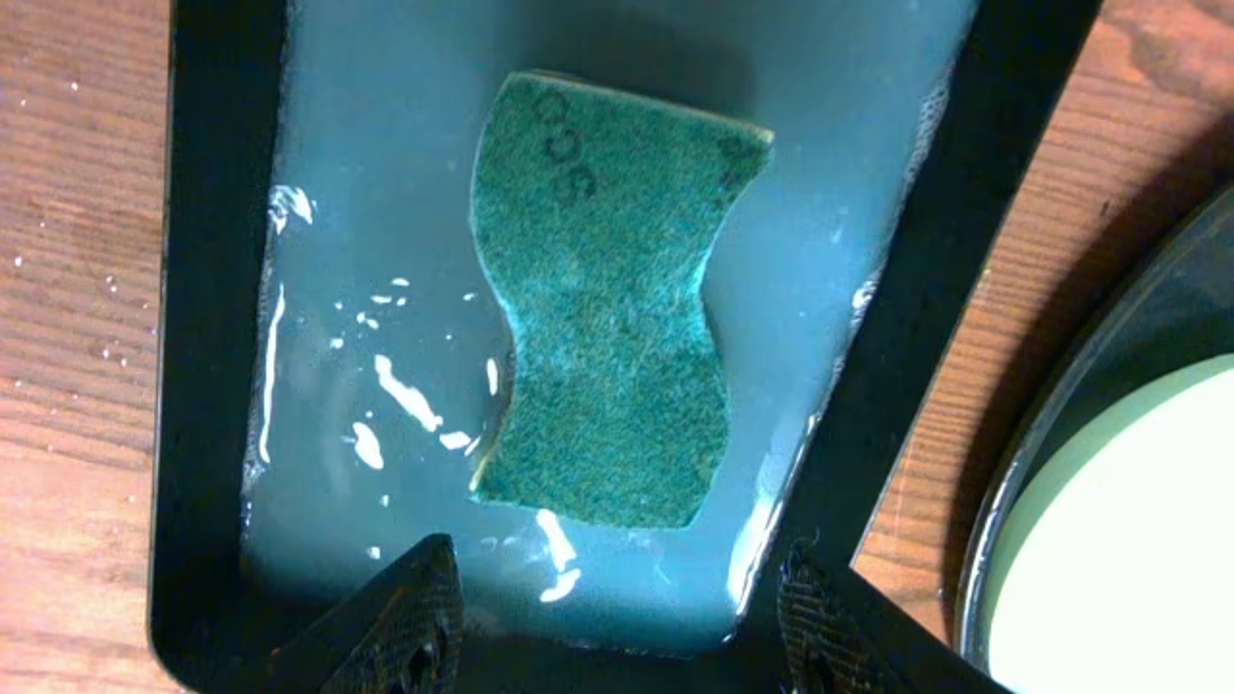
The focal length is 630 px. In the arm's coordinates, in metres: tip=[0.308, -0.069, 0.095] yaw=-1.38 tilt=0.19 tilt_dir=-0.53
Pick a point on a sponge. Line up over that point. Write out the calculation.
Sponge: pixel (608, 319)
Spot straight below the gripper: (579, 372)
Offset right in the picture ≈ 0.008 m
Offset up in the picture ≈ 0.016 m
Picture right, in the arm's axes = (cos(yaw), sin(yaw)) = (cos(-1.38), sin(-1.38)) = (0.190, -0.982)
Picture up, in the arm's axes = (-sin(yaw), cos(yaw)) = (0.982, 0.190)
Move = offset right × picture right + offset up × picture up = 0.008 × (0.190, -0.982) + 0.016 × (0.982, 0.190) = (0.017, -0.005) m
New position = tip + move = (0.308, -0.069) + (0.017, -0.005) = (0.325, -0.074) m
Length of the move = √(0.017² + (-0.005)²) = 0.018 m
Already lined up (within 0.02 m)? 0.018 < 0.02, so yes
